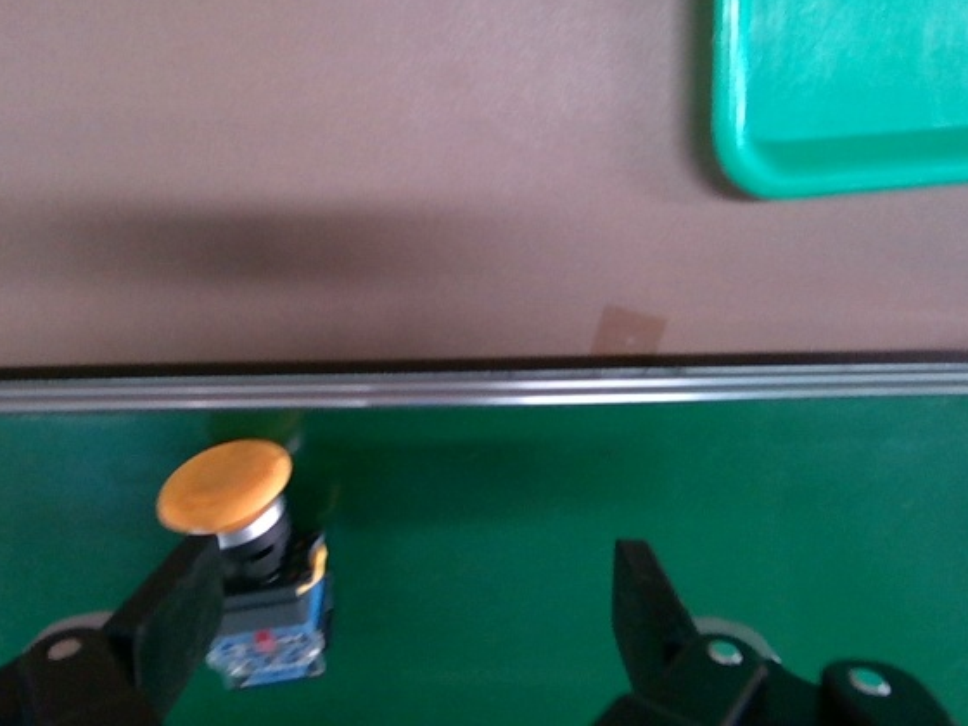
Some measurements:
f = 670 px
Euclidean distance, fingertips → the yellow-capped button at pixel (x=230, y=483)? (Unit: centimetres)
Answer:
Roughly 8.5 cm.
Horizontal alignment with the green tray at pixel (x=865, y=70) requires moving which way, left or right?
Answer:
Right.
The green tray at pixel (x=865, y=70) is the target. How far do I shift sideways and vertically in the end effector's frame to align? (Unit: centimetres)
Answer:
Shift 17.3 cm right and 14.6 cm up.
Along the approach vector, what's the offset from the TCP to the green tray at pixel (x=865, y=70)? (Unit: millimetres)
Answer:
The green tray at pixel (x=865, y=70): 121 mm.
